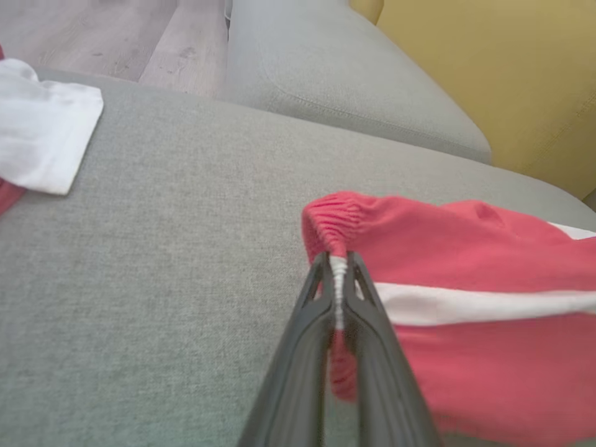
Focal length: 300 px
The z-distance from the camera to the yellow cushion seen at (x=529, y=81) is 632 mm.
The nearer to the camera, of the surface at (x=461, y=138) and the surface at (x=208, y=433), is the surface at (x=208, y=433).
Measured from the camera, the surface at (x=215, y=202) is 200 mm away.
